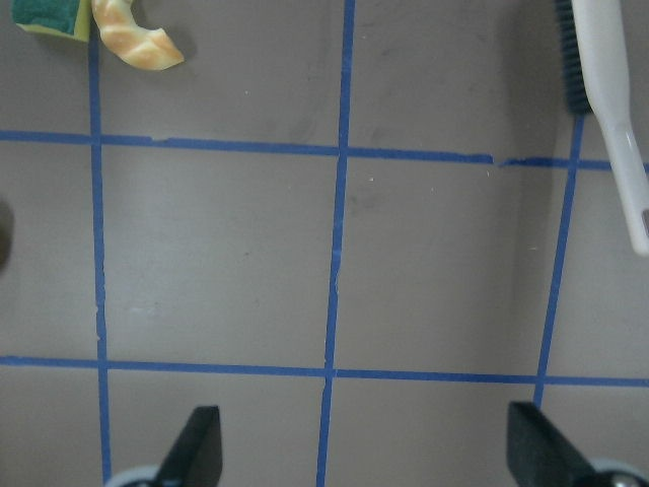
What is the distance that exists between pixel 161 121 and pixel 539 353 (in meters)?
0.470

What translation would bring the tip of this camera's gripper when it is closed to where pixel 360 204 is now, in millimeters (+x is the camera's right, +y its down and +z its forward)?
(20, -97, 322)

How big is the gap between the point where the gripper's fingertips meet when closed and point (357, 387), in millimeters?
376

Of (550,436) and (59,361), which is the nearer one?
(550,436)

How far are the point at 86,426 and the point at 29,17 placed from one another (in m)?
0.420

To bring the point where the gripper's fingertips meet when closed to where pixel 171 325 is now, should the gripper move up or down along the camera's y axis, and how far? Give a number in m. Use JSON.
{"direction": "down", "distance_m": 0.030}

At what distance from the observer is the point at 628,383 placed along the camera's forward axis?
1.737 ft

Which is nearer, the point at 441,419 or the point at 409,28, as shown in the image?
the point at 409,28

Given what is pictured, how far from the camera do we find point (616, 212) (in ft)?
1.610

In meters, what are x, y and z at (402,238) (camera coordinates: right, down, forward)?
(0.075, -0.002, 0.490)

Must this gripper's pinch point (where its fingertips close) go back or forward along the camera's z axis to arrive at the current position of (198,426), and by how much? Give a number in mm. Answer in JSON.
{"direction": "back", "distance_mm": 30}

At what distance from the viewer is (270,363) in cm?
51.2

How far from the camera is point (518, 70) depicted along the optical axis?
1.510 feet

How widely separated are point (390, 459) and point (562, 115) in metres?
0.418

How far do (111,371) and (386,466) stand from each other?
1.075ft

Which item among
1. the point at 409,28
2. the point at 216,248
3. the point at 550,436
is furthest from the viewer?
the point at 216,248

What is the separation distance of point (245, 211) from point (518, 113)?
0.957 ft

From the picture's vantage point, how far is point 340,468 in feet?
1.773

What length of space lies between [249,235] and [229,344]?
0.122 meters

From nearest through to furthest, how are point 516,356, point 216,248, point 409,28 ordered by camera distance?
point 409,28 < point 216,248 < point 516,356

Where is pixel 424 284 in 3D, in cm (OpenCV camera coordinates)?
(10.0, 4.7, 50.0)

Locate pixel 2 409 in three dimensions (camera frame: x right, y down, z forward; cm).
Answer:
(-36.3, 18.7, 51.4)

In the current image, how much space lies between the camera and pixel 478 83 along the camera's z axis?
0.462 meters

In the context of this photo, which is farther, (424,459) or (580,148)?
(424,459)

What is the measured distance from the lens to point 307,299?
19.67 inches

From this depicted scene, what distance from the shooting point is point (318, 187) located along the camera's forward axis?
1.564ft

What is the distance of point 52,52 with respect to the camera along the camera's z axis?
1.462ft
